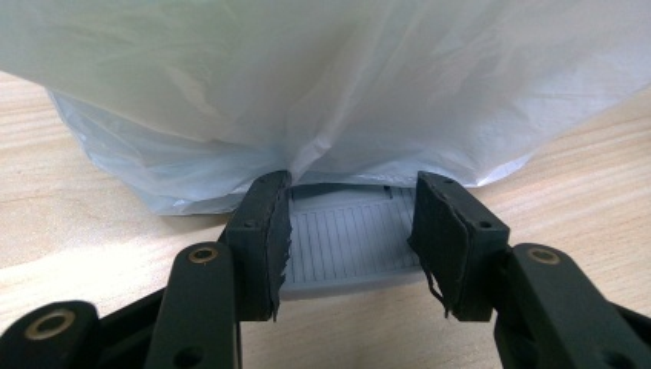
Verify: pixel (181, 323) has smaller depth from the camera than the grey ribbed pedal at (349, 237). (Y/N)
Y
The grey ribbed pedal at (349, 237) is how far from pixel (221, 249)?
Measured in 3D, the distance from pixel (221, 249) to the grey ribbed pedal at (349, 237) is 0.05 m.
distance from camera to pixel (160, 159)?
The distance between the lens and pixel (160, 159) is 0.10 m.
